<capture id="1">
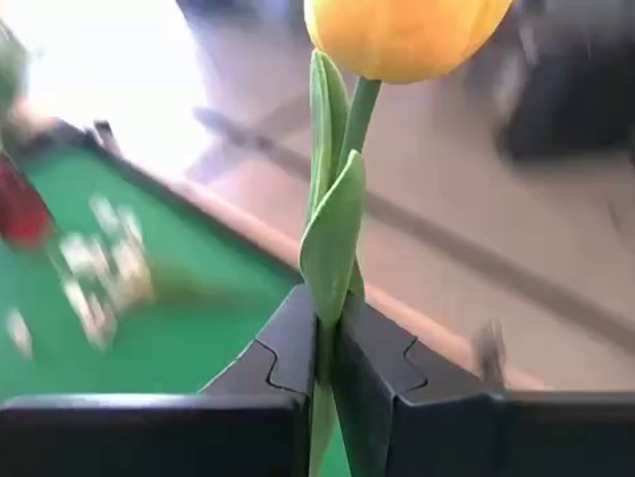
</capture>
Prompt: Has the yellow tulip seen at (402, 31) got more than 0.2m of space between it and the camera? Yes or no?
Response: No.

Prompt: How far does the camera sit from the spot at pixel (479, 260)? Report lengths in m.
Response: 1.76

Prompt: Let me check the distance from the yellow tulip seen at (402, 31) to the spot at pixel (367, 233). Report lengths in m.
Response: 1.72

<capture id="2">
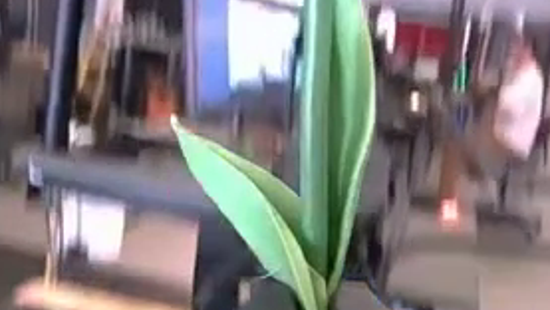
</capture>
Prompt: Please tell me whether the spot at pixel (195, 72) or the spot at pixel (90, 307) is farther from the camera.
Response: spot at pixel (195, 72)

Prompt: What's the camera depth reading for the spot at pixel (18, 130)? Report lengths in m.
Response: 4.55

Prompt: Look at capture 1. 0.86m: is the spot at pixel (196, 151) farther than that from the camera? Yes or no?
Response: Yes.

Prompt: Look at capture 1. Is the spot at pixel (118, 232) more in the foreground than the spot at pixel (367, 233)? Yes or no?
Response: Yes.

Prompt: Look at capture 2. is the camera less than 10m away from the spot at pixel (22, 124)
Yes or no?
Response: Yes.

